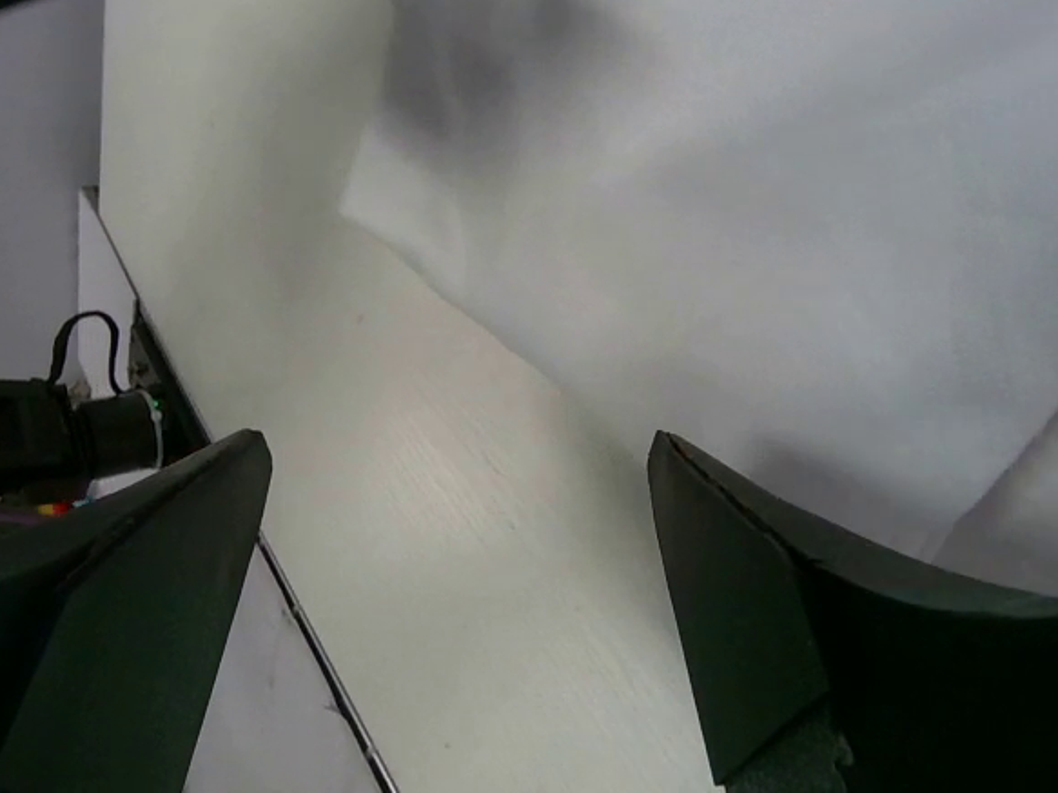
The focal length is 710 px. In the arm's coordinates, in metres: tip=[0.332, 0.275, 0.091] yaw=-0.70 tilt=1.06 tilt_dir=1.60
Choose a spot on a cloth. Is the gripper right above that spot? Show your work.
Cloth: pixel (739, 171)
Going straight down, the gripper lands at: (681, 398)
Error right in the picture: about 0.015 m
Error up in the picture: about 0.061 m
Picture right, in the arm's axes = (cos(yaw), sin(yaw)) = (cos(-0.70), sin(-0.70)) = (0.765, -0.644)
Picture up, in the arm's axes = (-sin(yaw), cos(yaw)) = (0.644, 0.765)
Move = error right * picture right + error up * picture up = 0.015 * (0.765, -0.644) + 0.061 * (0.644, 0.765) = (0.051, 0.037) m
Goal = tip + move = (0.332, 0.275) + (0.051, 0.037) = (0.383, 0.312) m
Distance to move = sqrt(0.051^2 + 0.037^2) = 0.063 m
Lined up (within 0.02 m)? 0.063 >= 0.02, so no
